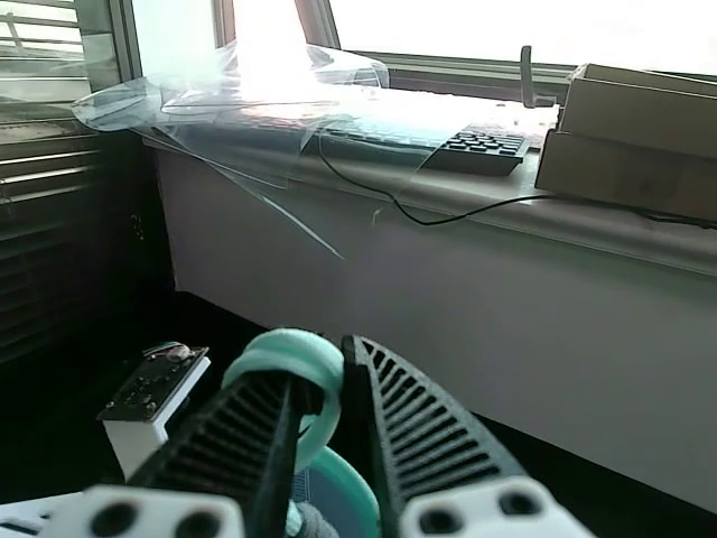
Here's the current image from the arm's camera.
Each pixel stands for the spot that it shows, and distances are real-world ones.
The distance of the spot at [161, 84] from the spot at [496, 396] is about 0.51 m.
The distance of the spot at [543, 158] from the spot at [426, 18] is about 0.62 m.
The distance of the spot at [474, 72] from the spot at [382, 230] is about 0.53 m.
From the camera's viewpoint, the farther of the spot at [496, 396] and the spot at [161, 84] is the spot at [161, 84].
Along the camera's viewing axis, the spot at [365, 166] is 0.48 m out.
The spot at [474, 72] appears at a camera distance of 0.89 m.
